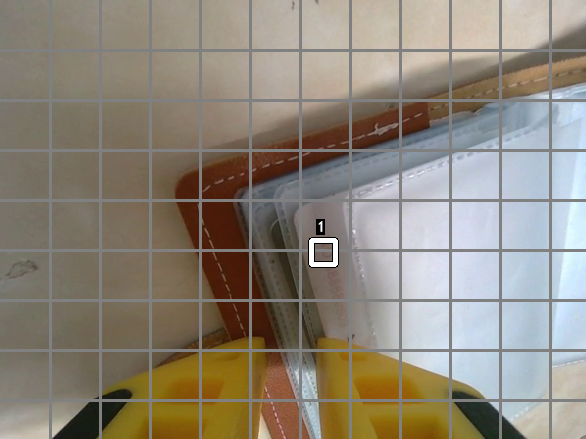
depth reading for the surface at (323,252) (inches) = 3
